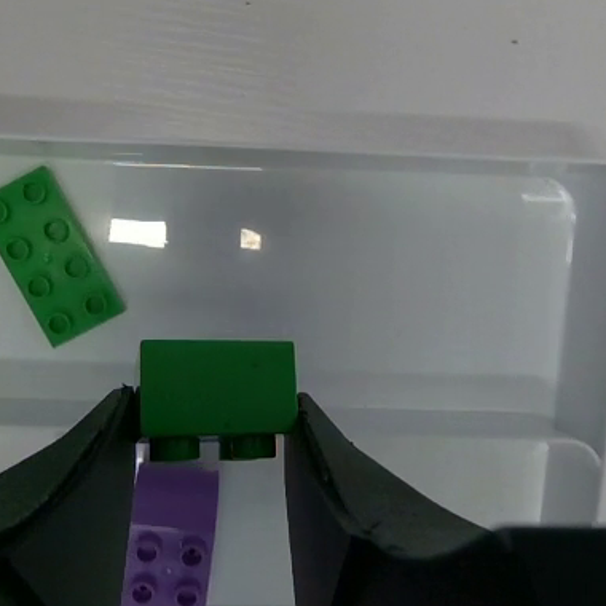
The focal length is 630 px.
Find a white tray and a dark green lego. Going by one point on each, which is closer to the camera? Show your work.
White tray: at (257, 160), depth ≈ 24.5 cm
Dark green lego: at (217, 389), depth ≈ 12.6 cm
Compare the depths: 12.6 < 24.5
Answer: dark green lego
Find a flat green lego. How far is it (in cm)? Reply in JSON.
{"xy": [50, 257], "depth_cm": 23.9}
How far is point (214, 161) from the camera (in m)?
0.247
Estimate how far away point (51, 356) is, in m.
0.254
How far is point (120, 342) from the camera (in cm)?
25.5
